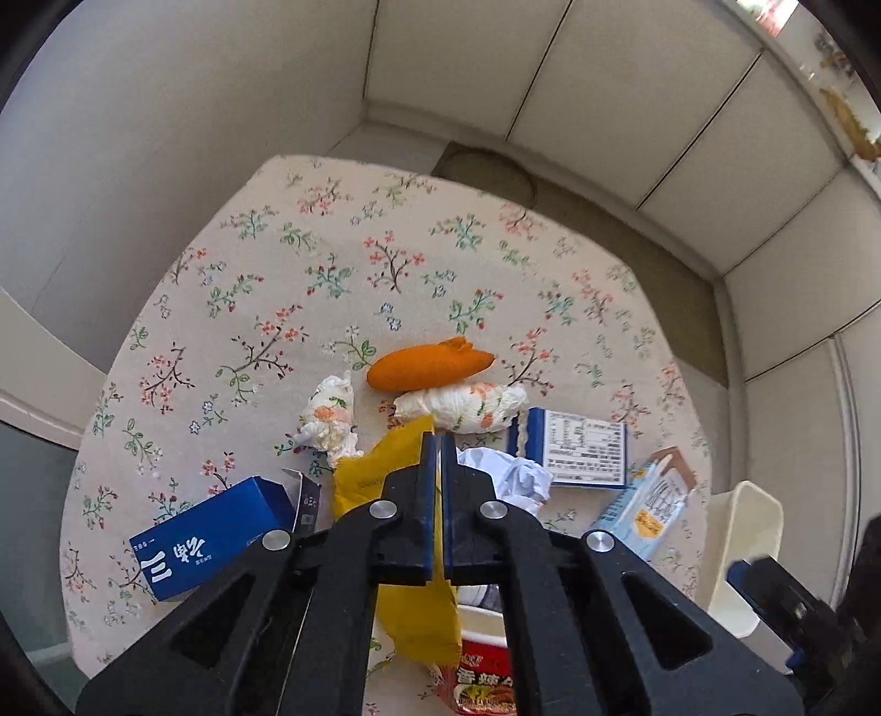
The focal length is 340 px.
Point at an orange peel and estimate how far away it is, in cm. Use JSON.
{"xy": [430, 364], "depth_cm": 22.4}
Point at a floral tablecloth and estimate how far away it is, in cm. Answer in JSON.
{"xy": [276, 276], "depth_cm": 25.1}
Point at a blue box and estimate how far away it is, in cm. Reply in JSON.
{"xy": [215, 537], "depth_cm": 13.0}
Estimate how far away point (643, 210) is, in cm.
75.1
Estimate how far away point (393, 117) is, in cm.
75.5
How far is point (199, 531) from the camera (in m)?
0.128
